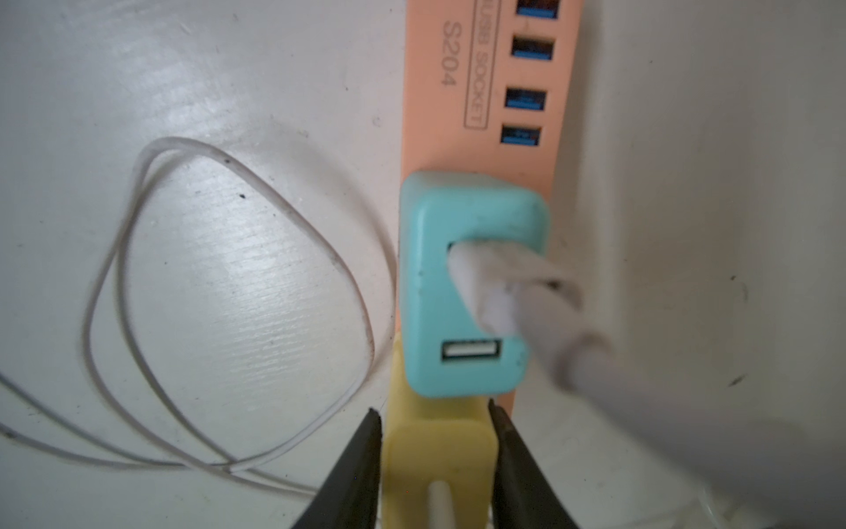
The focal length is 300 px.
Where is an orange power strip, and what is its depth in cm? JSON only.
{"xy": [432, 137], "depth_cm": 9.0}
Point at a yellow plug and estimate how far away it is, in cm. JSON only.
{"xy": [439, 453], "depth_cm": 7.1}
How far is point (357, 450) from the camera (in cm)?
7.6
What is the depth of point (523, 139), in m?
0.094
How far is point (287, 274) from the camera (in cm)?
12.8
